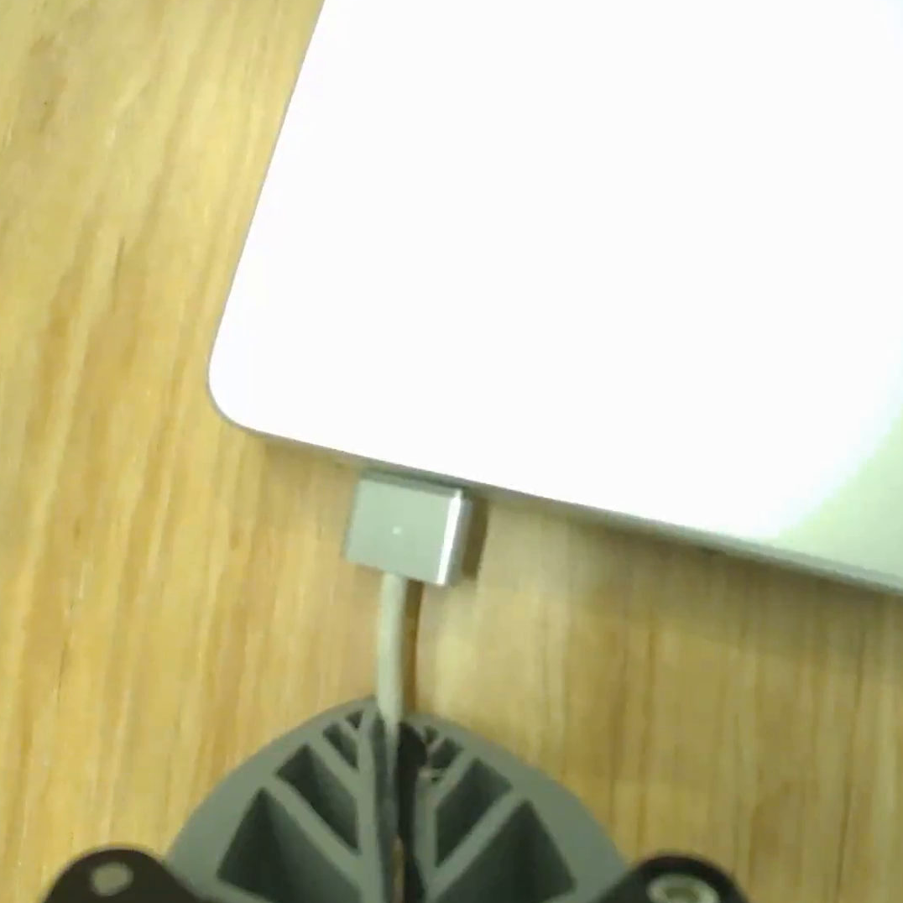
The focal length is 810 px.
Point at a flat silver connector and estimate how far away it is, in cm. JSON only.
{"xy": [407, 531], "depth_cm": 11.3}
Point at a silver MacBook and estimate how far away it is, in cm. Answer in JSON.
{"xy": [783, 202], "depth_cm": 10.4}
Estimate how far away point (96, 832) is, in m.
0.128
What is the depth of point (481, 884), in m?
0.080
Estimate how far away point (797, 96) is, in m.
0.106
